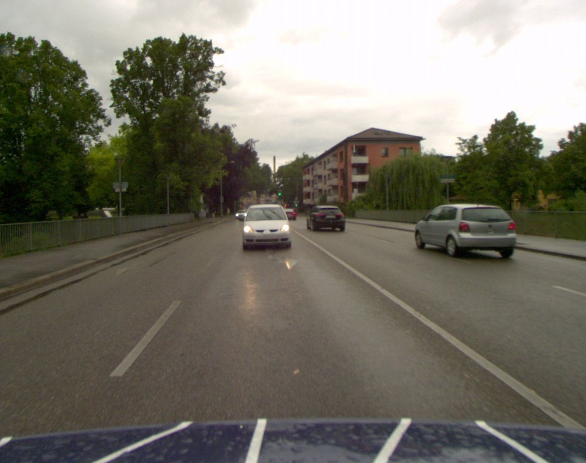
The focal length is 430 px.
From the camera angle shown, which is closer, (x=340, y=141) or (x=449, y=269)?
(x=449, y=269)

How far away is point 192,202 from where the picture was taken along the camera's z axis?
4927cm

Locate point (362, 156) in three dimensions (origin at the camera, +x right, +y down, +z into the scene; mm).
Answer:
(10003, -11305, 63871)

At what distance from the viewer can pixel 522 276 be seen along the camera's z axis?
9.68 meters

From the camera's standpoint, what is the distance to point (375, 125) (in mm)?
69848

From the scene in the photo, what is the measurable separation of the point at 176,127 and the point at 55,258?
1324 inches

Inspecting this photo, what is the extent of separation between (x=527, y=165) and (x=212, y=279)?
55480mm

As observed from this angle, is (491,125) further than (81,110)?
Yes

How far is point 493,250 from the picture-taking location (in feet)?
34.2

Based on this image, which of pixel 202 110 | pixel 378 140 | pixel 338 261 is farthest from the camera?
pixel 378 140

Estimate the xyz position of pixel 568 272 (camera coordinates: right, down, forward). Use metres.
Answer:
(6.16, 0.88, 10.19)

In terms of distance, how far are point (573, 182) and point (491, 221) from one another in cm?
5568

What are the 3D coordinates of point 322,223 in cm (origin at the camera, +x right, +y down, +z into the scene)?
(143, -50, 2280)

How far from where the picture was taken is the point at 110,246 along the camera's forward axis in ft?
53.8

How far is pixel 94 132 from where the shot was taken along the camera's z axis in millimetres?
43750

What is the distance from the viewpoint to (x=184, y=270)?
1096 centimetres

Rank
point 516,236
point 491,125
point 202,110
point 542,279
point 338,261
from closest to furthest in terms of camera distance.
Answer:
1. point 542,279
2. point 516,236
3. point 338,261
4. point 202,110
5. point 491,125

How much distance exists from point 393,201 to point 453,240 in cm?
4006

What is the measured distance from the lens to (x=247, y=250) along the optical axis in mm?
14498

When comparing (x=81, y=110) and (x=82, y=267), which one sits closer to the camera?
(x=82, y=267)

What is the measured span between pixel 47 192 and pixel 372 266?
40.7m

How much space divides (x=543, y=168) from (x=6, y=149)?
61544mm

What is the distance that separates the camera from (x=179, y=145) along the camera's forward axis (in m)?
45.7
